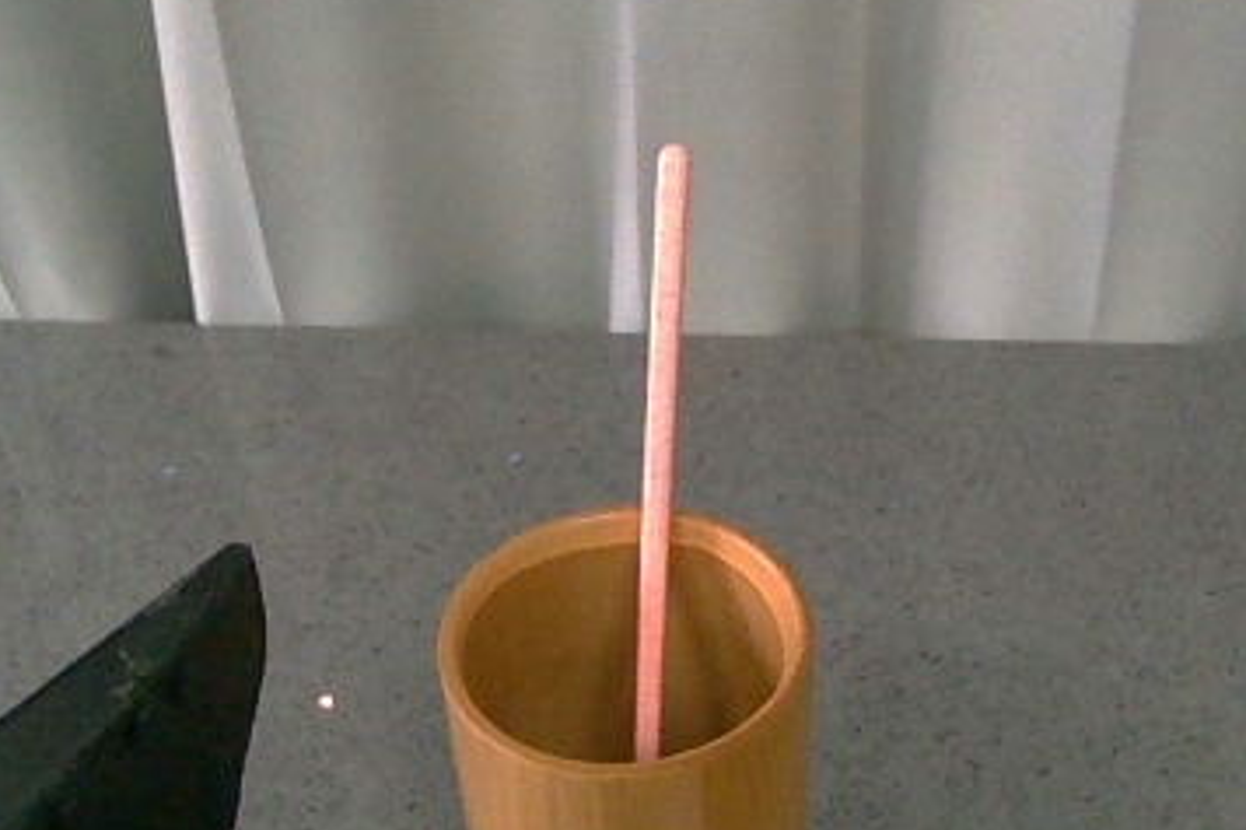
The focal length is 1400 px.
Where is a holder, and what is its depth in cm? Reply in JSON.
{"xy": [624, 793], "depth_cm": 27.9}
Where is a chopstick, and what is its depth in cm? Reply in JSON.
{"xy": [663, 439], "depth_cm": 33.3}
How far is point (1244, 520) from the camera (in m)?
0.54
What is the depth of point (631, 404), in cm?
62.2
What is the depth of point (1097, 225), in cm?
62.6
